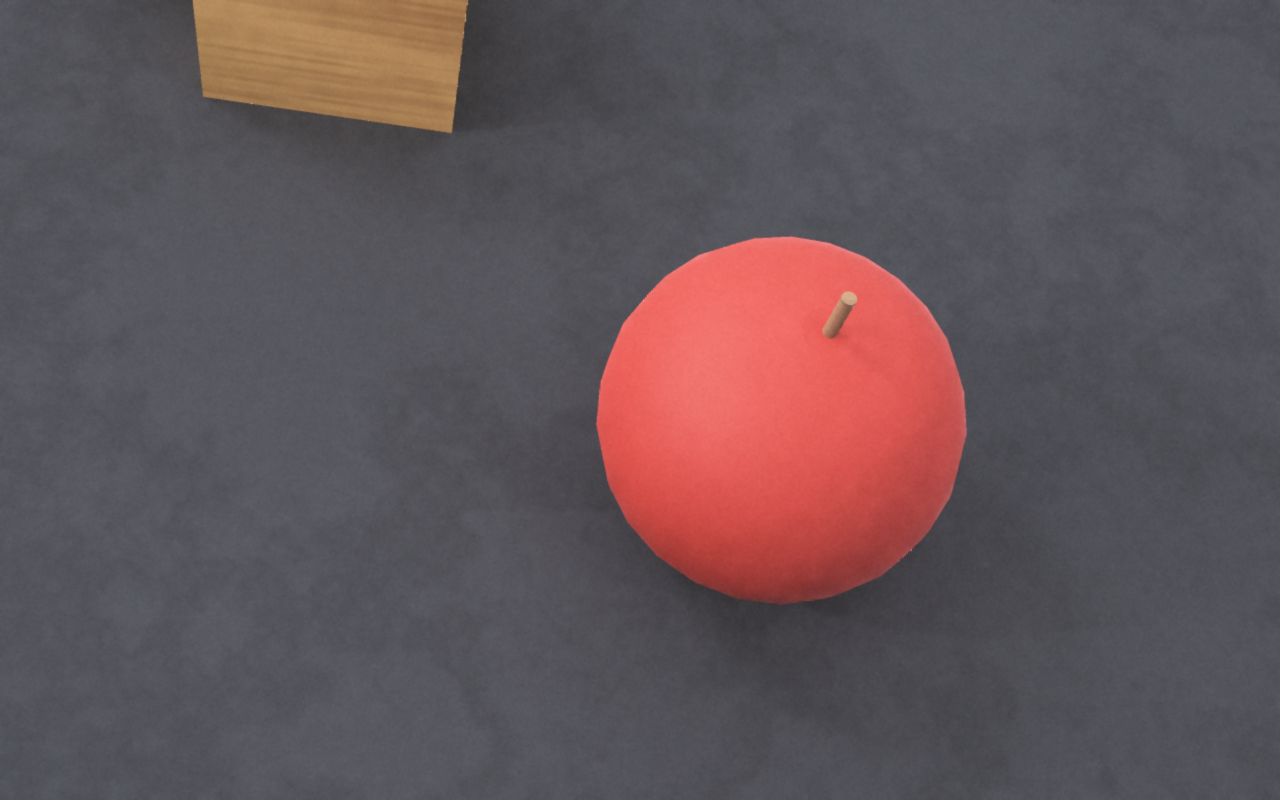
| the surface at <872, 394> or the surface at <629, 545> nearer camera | The surface at <872, 394> |
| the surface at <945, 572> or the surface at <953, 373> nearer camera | The surface at <953, 373> |
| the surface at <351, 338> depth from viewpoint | 0.28 meters |
